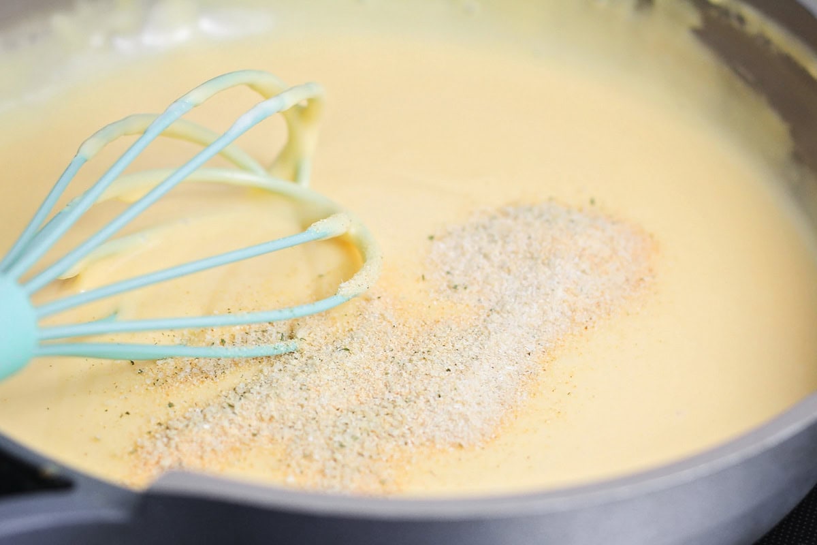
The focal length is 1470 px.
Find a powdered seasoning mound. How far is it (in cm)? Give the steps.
Location: (411, 353)
Endpoints: (141, 475), (652, 242)
Size in pixels = √((652 − 141)² + (475 − 242)²) = 562 px
Physical size ≈ 14.5 cm
Depth = focal length × physical size / size in pixels = 1470 × 14.5 / 562 = 37.9 cm
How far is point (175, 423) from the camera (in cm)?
36.2
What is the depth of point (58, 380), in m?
0.38
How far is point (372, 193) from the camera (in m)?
0.45
